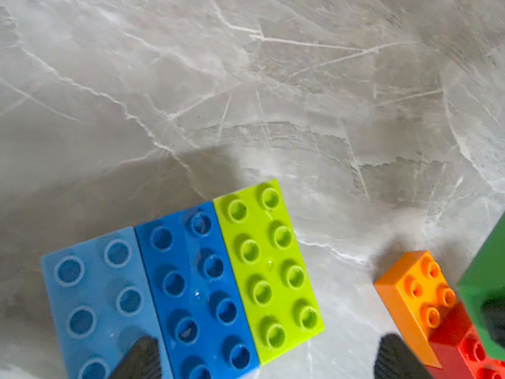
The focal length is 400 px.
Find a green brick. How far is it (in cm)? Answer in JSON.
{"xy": [272, 277], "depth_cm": 16.7}
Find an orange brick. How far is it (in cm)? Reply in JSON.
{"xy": [415, 292], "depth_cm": 22.1}
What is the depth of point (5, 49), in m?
0.185
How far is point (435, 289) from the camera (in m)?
0.224
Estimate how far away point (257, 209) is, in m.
0.173
